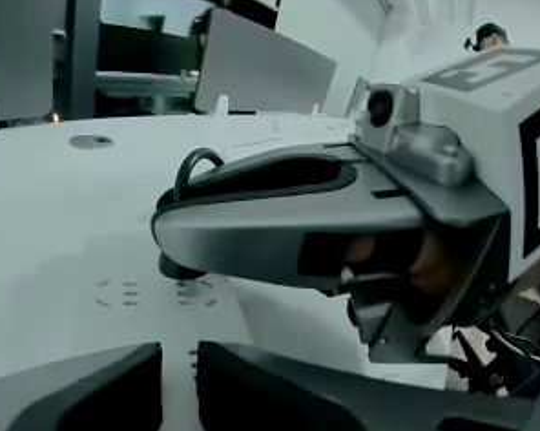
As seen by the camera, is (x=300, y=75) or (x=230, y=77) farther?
(x=300, y=75)

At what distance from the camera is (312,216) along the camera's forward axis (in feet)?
0.304

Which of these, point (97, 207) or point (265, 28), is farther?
point (265, 28)

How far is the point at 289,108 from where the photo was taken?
3.242 ft

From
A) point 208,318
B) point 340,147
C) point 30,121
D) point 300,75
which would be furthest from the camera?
point 300,75

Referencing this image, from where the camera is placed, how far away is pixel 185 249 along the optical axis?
99 mm

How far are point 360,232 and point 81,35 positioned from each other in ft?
2.683

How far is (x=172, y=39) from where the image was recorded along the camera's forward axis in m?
0.972

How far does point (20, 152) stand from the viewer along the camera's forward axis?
24.9 cm

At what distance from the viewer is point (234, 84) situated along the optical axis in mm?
686

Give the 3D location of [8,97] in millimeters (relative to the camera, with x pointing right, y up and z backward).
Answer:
(-368, 182, -263)

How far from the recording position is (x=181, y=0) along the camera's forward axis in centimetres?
83.1

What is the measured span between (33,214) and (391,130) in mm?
263

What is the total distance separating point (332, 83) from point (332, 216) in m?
2.093

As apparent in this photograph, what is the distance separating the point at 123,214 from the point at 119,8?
0.896 m

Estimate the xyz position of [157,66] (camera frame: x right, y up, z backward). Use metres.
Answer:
(-0.489, 0.715, -1.127)

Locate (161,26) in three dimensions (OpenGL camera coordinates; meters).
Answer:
(-0.365, 0.731, -0.868)

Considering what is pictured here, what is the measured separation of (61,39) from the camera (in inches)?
19.95

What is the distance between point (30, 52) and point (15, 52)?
0.074ft

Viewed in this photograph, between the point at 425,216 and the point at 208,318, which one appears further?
the point at 208,318

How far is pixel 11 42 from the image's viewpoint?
0.762 feet

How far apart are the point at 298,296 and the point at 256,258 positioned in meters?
0.122

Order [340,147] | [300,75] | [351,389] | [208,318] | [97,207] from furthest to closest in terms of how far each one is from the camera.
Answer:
[300,75] → [97,207] → [340,147] → [208,318] → [351,389]
